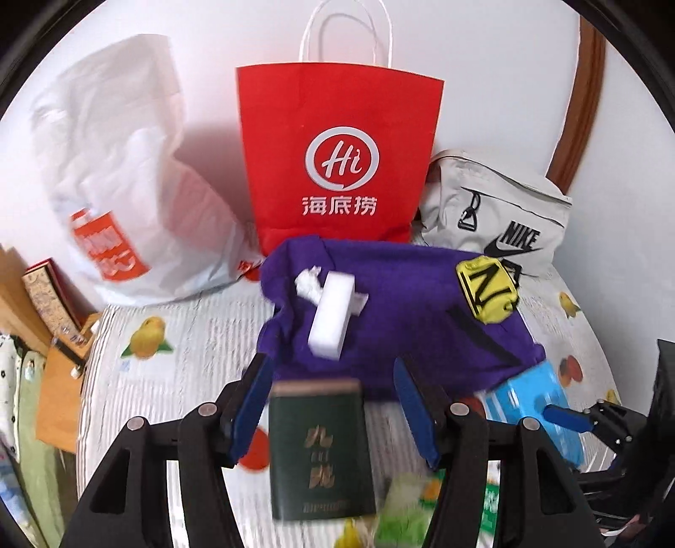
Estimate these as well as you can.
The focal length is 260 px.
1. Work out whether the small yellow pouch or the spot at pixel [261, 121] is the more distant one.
the small yellow pouch
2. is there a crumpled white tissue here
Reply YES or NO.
YES
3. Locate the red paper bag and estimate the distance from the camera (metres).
[338, 156], 0.267 metres
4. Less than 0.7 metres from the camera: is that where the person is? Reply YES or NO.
person not visible
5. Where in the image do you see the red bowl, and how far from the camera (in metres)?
can't see any red bowl
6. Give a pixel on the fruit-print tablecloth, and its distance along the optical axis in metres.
[190, 350], 0.275 metres
